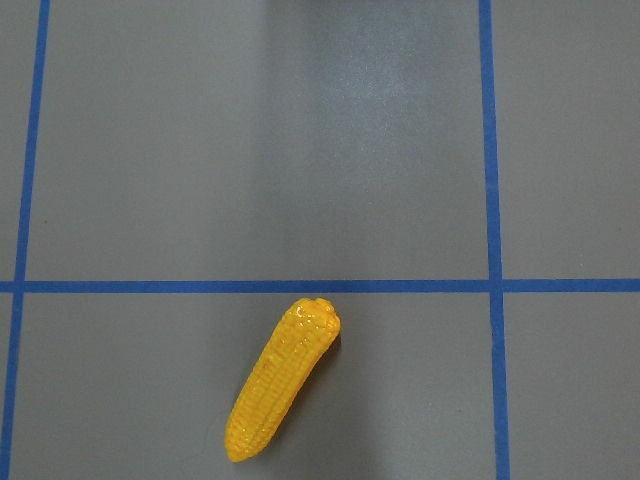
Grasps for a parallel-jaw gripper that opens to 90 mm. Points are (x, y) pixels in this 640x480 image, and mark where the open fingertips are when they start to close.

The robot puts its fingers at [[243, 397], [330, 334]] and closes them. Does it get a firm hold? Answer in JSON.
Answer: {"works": false, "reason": "too_narrow"}

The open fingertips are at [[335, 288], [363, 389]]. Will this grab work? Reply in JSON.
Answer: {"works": false, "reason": "slips"}

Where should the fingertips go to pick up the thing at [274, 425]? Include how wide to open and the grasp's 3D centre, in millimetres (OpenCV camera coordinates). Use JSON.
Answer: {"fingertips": [[249, 354], [311, 398]], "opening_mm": 59, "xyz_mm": [-31, 108, 361]}

